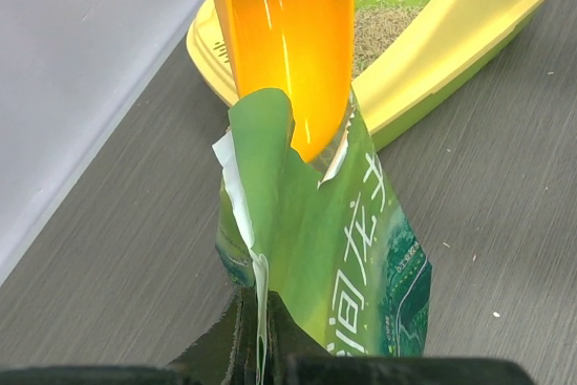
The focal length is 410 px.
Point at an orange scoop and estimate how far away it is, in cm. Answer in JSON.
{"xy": [290, 41], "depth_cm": 17.2}
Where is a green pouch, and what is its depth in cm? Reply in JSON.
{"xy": [326, 240], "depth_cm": 18.4}
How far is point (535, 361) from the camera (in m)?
0.335
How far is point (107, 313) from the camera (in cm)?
46.1
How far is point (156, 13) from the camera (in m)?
0.589
